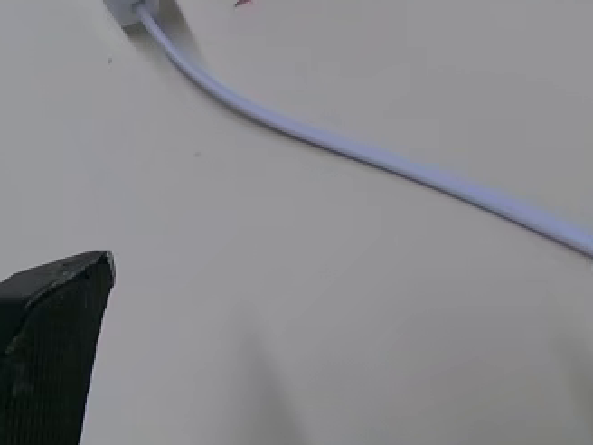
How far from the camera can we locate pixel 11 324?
0.071 m

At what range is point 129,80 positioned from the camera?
0.217 m

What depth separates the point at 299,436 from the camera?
17.4 cm

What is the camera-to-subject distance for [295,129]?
206mm

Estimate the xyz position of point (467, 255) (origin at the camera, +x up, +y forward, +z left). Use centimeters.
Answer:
(-0.9, 19.1, -4.5)

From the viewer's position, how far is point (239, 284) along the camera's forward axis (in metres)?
0.190

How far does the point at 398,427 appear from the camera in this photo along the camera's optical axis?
0.173 m

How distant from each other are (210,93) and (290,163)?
34 mm

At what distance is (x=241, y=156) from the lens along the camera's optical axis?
0.676 feet

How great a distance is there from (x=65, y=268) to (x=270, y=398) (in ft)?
0.320

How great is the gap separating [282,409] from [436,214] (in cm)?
6.7

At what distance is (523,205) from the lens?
195 millimetres

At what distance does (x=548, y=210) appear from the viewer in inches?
7.69

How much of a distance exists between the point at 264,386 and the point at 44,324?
109 millimetres

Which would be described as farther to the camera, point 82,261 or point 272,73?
point 272,73

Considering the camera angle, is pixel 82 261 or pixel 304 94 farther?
pixel 304 94

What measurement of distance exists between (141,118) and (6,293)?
140 millimetres

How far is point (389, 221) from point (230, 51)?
73 mm

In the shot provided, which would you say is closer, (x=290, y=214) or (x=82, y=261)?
(x=82, y=261)

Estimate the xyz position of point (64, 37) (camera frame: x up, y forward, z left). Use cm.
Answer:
(5.9, 22.3, 7.4)

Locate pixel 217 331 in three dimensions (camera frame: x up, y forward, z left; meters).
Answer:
(-0.028, 0.185, 0.020)
